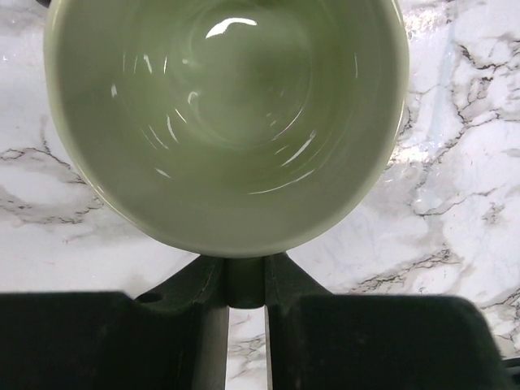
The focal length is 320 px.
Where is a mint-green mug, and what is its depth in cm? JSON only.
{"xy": [231, 123], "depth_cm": 14.3}
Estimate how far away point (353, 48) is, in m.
0.10
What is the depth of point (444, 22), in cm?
16.4
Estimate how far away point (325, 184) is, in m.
0.10
